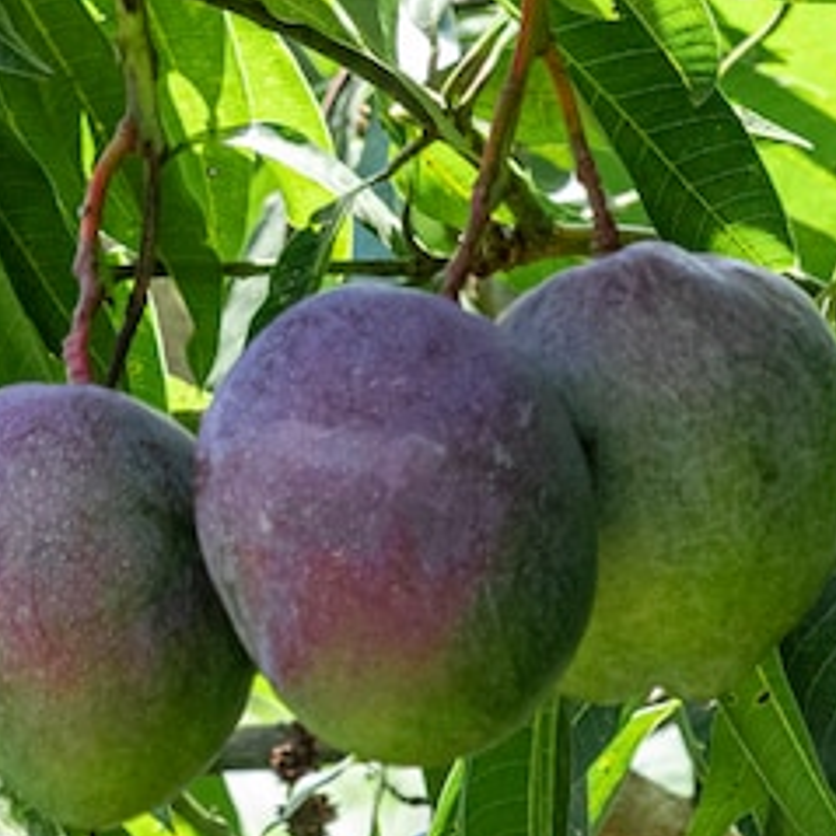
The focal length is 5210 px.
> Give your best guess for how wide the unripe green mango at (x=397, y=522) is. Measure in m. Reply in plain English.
Width-wise, the unripe green mango at (x=397, y=522) comes in at 0.09 m.
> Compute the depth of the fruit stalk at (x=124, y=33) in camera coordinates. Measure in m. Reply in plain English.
The z-distance from the camera to the fruit stalk at (x=124, y=33) is 1.33 m.
